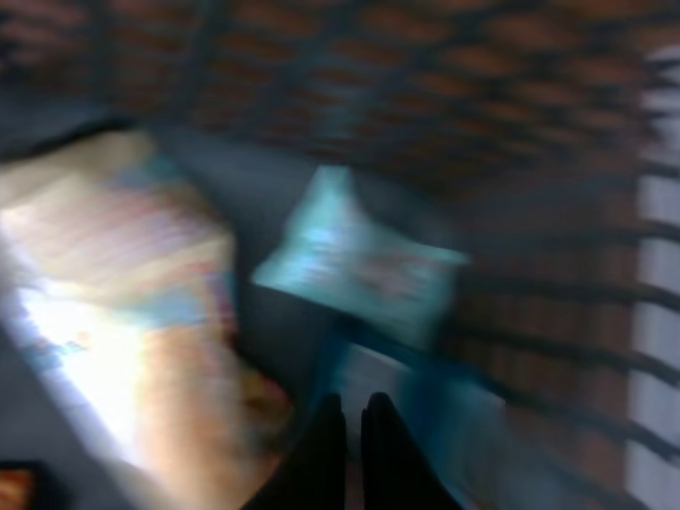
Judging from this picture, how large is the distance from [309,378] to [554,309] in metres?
0.163

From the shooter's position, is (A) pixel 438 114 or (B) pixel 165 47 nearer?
(B) pixel 165 47

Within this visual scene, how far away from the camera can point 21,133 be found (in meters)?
0.241

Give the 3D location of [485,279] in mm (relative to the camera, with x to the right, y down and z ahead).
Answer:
(103, 18, 325)

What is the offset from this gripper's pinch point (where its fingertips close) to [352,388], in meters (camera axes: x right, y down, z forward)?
(0.006, 0.043, 0.168)

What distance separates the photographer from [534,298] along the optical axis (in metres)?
0.288

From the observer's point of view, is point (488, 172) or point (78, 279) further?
point (488, 172)

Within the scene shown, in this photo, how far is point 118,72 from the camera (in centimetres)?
21.1

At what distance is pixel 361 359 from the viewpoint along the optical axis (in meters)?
0.266

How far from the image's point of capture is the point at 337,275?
29.9 centimetres

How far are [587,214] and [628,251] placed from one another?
0.031m

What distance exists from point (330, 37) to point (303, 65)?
24 millimetres

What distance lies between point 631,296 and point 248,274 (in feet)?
0.719

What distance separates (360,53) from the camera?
17.5 cm

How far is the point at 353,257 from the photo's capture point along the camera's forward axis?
29.9cm

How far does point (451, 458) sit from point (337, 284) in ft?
0.449

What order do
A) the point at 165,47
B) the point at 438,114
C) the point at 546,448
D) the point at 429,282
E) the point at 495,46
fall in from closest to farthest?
the point at 495,46, the point at 165,47, the point at 438,114, the point at 546,448, the point at 429,282

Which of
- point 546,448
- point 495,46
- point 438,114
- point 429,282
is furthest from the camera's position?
point 429,282

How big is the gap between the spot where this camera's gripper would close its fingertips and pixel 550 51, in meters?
0.143

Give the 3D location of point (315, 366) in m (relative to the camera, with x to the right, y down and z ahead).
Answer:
(-0.016, 0.074, 0.308)

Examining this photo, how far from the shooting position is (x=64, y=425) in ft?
0.825

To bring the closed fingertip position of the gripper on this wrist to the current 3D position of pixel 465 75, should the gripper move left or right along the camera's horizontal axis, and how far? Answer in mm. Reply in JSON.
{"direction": "right", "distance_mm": 48}

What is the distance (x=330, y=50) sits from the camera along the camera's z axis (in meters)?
0.175

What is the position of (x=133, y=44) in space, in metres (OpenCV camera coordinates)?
(-0.083, -0.085, 0.186)

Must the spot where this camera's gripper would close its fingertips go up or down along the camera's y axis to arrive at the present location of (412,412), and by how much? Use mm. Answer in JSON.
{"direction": "down", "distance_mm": 41}

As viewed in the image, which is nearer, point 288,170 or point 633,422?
point 633,422

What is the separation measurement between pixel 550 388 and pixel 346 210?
0.166m
